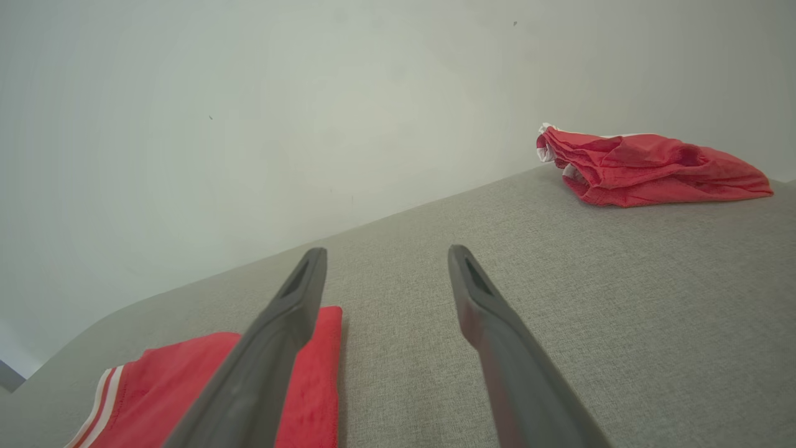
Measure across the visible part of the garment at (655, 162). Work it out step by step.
True size ≈ 6.3 cm
Endpoints: (651, 204), (658, 135)
Size in the image = √((658 - 651)² + (204 - 135)²) = 69 px
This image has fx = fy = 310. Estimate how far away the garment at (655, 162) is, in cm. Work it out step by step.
Depth = focal length · true size / size in the image = 310 · 6.3 / 69 = 28.3 cm
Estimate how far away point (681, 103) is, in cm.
56.3
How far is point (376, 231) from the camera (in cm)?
43.2
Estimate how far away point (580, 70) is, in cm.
54.5
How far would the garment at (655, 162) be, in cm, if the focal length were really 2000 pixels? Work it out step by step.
Depth = focal length · true size / size in the image = 2000 · 6.3 / 69 = 182.6 cm
